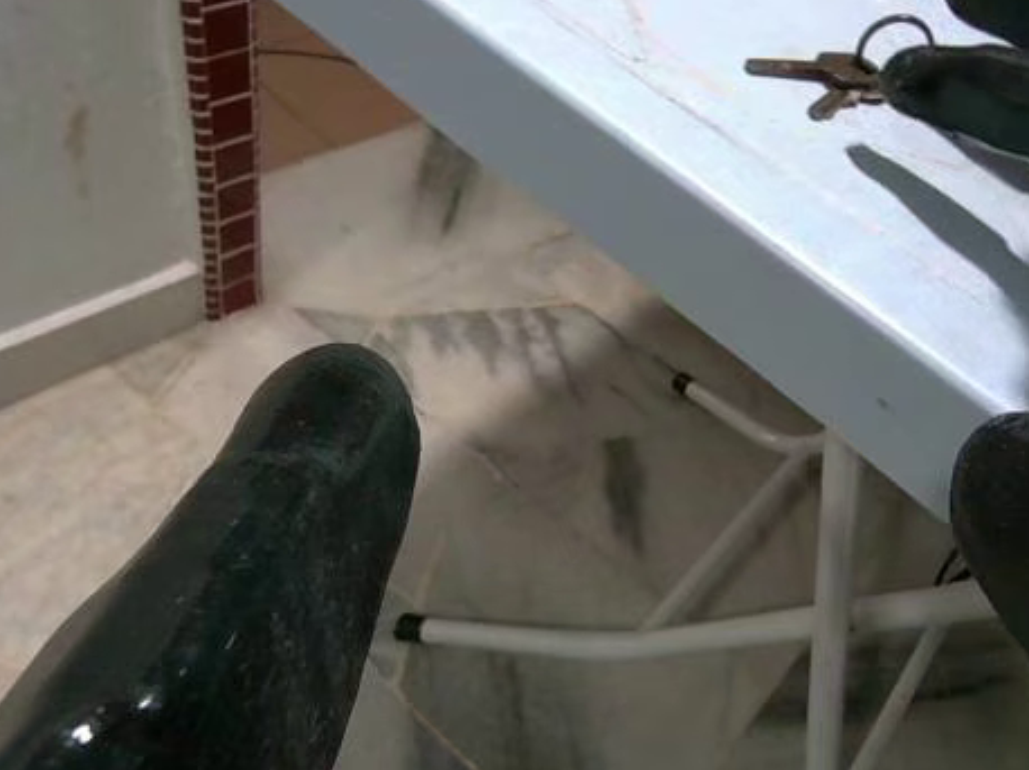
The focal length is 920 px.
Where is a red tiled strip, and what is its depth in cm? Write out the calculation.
Location: (223, 108)
Opposite edges: (187, 80), (254, 74)
Span in the image = √((254 - 187)² + (80 - 74)²) = 67 px
True span ≈ 6.1 cm
Distance = focal length · true span / span in the image = 920 · 6.1 / 67 = 83.8 cm
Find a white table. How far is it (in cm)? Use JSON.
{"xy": [652, 176], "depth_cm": 26.0}
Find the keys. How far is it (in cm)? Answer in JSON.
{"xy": [823, 72], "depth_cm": 31.3}
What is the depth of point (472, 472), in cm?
101.2
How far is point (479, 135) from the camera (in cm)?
29.3
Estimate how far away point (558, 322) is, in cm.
120.0
